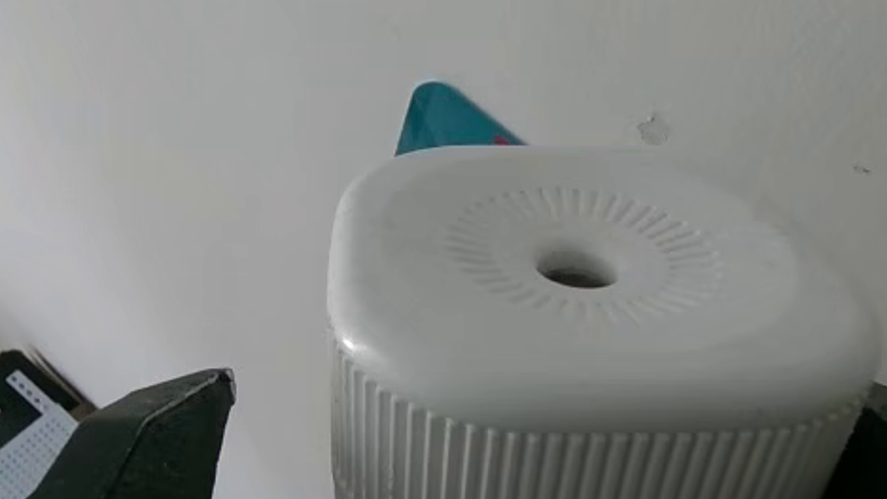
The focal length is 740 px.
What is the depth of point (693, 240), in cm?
8.3
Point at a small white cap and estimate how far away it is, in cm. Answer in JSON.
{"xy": [606, 373], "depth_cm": 6.3}
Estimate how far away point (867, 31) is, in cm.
13.6
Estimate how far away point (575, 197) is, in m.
0.09
